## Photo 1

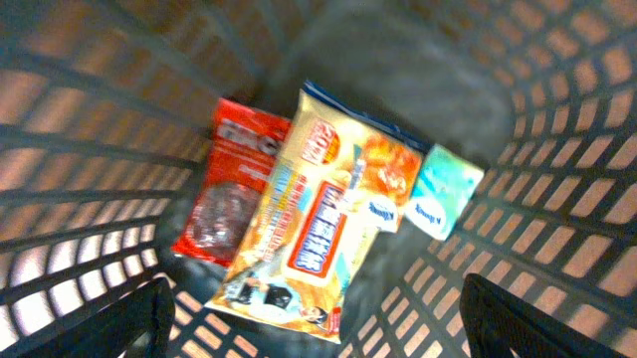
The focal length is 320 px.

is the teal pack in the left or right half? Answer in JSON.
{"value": "right"}
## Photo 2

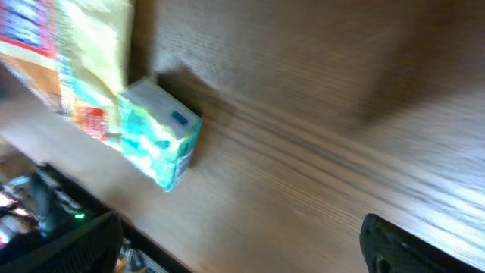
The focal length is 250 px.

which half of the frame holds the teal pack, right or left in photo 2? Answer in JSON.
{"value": "left"}
